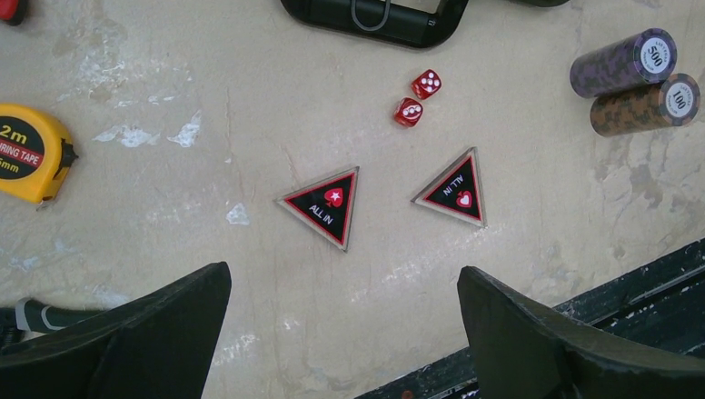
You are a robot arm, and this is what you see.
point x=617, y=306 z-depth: 37.6 centimeters
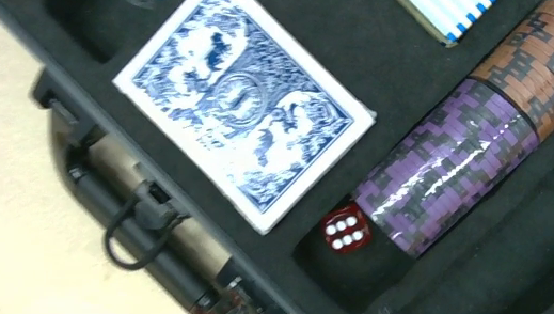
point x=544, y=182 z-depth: 19.8 centimeters
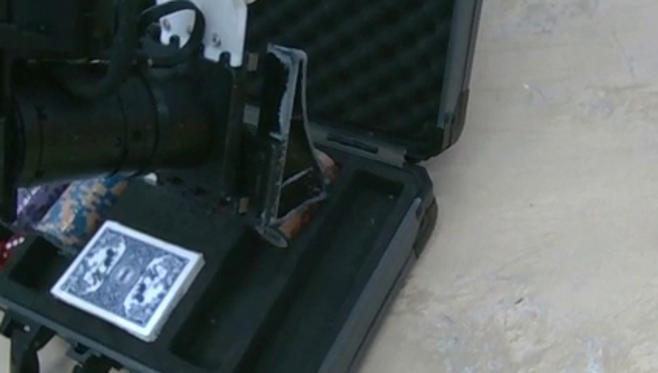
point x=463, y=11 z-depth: 44.5 centimeters
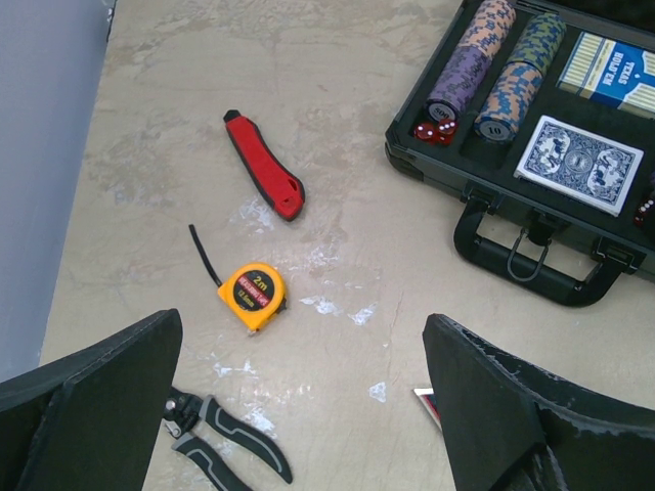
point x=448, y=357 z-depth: 11.9 centimeters
